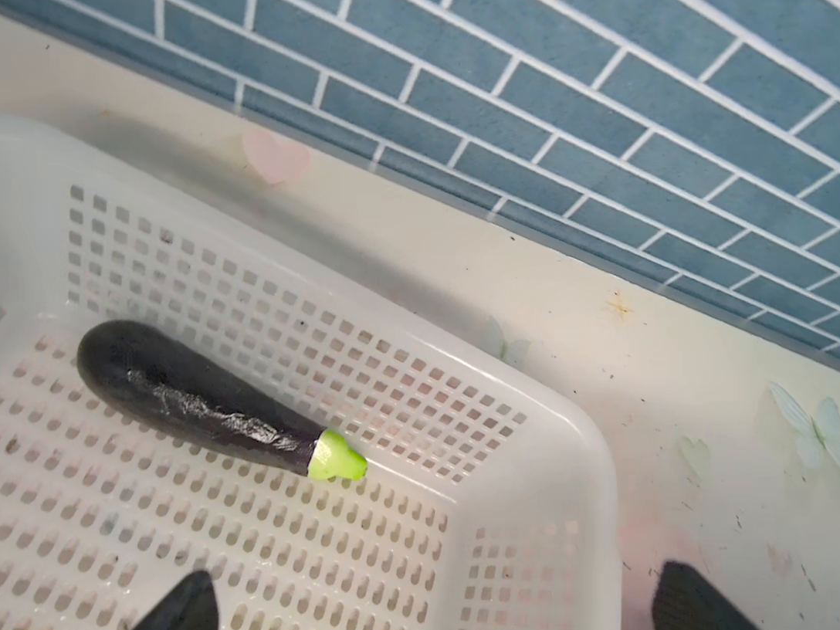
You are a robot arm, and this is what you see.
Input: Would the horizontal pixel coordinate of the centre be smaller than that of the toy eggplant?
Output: No
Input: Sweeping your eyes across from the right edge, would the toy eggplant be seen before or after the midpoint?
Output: After
